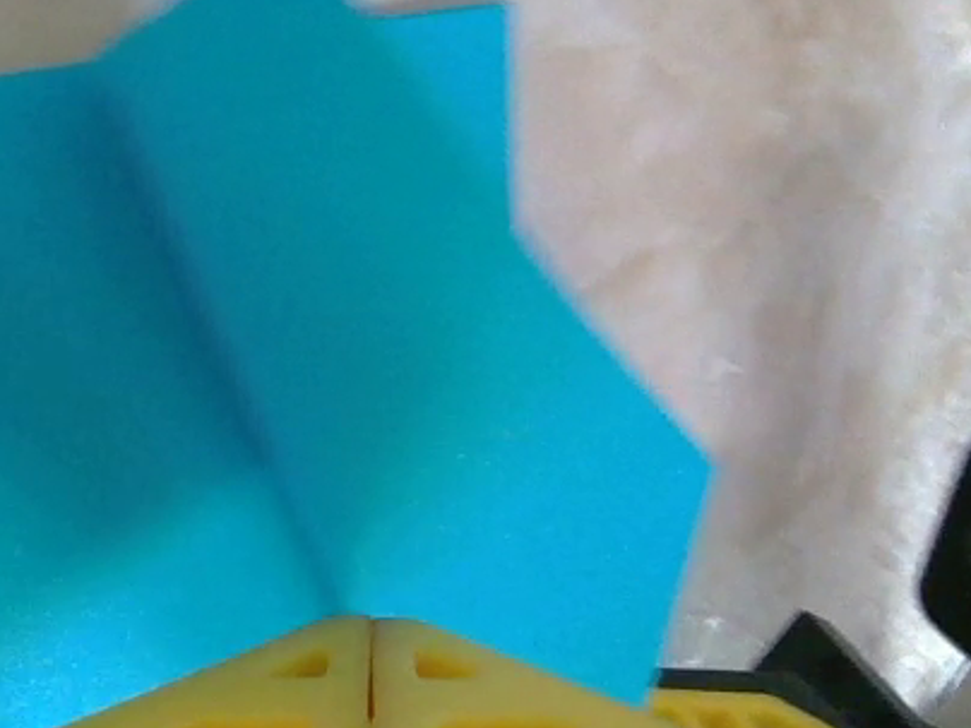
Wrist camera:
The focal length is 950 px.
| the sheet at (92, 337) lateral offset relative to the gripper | Left 2.8 cm. |
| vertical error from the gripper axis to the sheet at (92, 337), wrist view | Up 2.9 cm. |
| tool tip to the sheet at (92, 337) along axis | 1.4 cm. |
